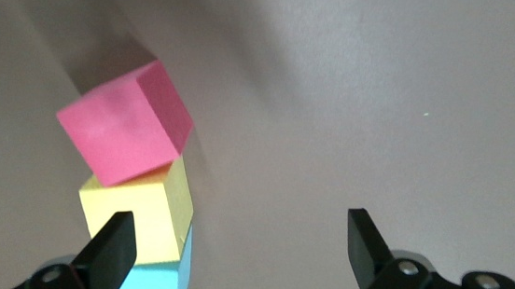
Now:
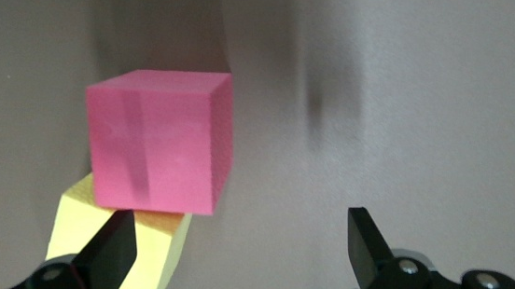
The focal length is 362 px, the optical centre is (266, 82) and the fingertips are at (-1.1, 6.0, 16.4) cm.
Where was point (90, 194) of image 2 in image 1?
[99, 183]
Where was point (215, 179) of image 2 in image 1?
[172, 133]
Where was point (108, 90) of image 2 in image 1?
[72, 108]
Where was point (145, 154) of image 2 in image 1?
[117, 138]
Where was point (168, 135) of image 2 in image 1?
[125, 119]
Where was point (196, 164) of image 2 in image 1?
[152, 129]
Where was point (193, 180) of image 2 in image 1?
[155, 140]
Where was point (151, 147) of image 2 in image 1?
[118, 131]
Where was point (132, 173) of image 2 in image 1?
[115, 155]
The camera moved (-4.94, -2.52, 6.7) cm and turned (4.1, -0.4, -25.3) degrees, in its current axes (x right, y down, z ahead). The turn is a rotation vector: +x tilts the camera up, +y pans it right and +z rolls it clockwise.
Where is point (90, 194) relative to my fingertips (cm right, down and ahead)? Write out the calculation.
In image 1: (99, 183)
Lens distortion: small
Without the rotation = (99, 183) rotated by (-4.1, 0.4, 25.3) degrees = (66, 128)
Disparity in y = 128 − 194 = -66 px
Pixels from centre = 128 − 82 = 46 px
Depth = (focal length × move down − pixels from centre × move ahead) ÷ disparity = (362 × (-2.52) − 46 × 6.7) ÷ (-66) = (-912.24 − 308.2) ÷ (-66) = -1220.44 ÷ (-66) = 18.5 cm
Right of the camera = (x − centre x) × depth ÷ focal length = (90 − 266) × 18.5 ÷ 362 = -9.0 cm
Down from the camera = (y − centre y) × depth ÷ focal length = (194 − 82) × 18.5 ÷ 362 = 5.7 cm
Offset = (right, down, depth) − fingertips = (-9.0, 5.7, 18.5) − (-1.1, 6.0, 16.4) = (-7.9, -0.3, 2.1) cm
Between the fingers? no
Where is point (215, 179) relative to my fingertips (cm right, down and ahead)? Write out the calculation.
In image 1: (172, 133)
Lens distortion: small
Without the rotation = (172, 133) rotated by (-4.1, 0.4, 25.3) degrees = (155, 114)
Disparity in y = 114 − 179 = -65 px
Pixels from centre = 114 − 82 = 32 px
Depth = (focal length × move down − pixels from centre × move ahead) ÷ disparity = (362 × (-2.52) − 32 × 6.7) ÷ (-65) = (-912.24 − 214.4) ÷ (-65) = -1126.64 ÷ (-65) = 17.3 cm
Right of the camera = (x − centre x) × depth ÷ focal length = (215 − 266) × 17.3 ÷ 362 = -2.4 cm
Down from the camera = (y − centre y) × depth ÷ focal length = (179 − 82) × 17.3 ÷ 362 = 4.6 cm
Offset = (right, down, depth) − fingertips = (-2.4, 4.6, 17.3) − (-1.1, 6.0, 16.4) = (-1.3, -1.4, 0.9) cm
Between the fingers? maybe
